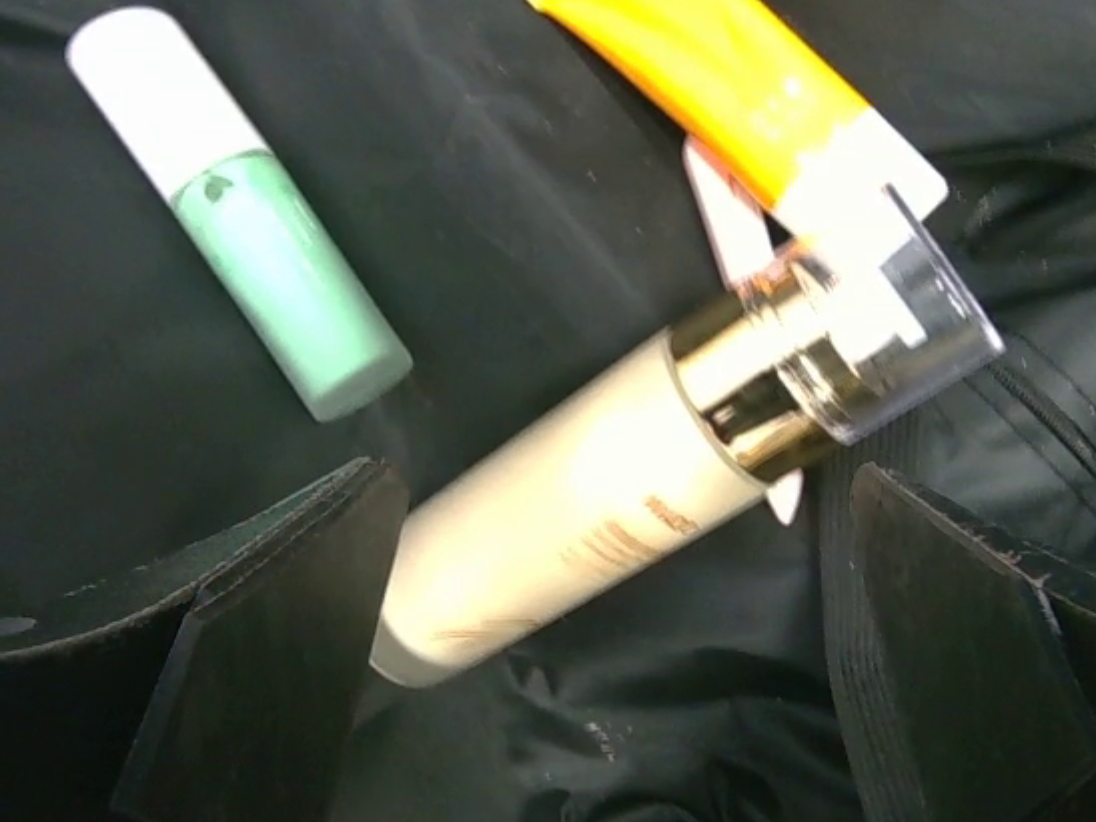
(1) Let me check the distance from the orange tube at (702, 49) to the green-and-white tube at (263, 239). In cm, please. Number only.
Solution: 12.9
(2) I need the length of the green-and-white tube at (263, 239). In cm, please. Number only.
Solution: 12.7
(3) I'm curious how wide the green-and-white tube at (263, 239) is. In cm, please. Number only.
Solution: 3.2
